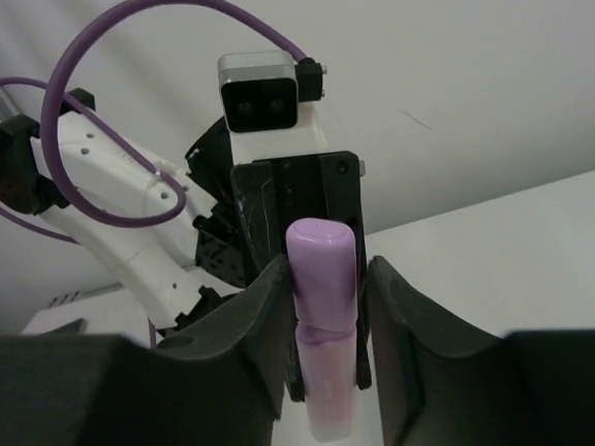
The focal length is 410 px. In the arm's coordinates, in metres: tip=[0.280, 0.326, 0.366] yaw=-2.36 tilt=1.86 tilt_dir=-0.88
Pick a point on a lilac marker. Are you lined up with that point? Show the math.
Lilac marker: pixel (320, 245)
Spot straight below the gripper: (330, 266)
Gap right in the image ≈ 0.001 m
Gap up in the image ≈ -0.008 m, after correcting for the viewing angle (in raw pixels, the point is above the landing spot)
Image right, in the arm's axes = (cos(yaw), sin(yaw)) = (cos(-2.36), sin(-2.36)) = (-0.710, -0.704)
Image up, in the arm's axes = (-sin(yaw), cos(yaw)) = (0.704, -0.710)
Move = gap right * image right + gap up * image up = 0.001 * (-0.710, -0.704) + (-0.008) * (0.704, -0.710) = (-0.006, 0.005) m
New position = tip + move = (0.280, 0.326) + (-0.006, 0.005) = (0.274, 0.331) m
Distance to move = sqrt((-0.006)^2 + 0.005^2) = 0.008 m
Lined up (within 0.02 m)? 0.008 < 0.02, so yes
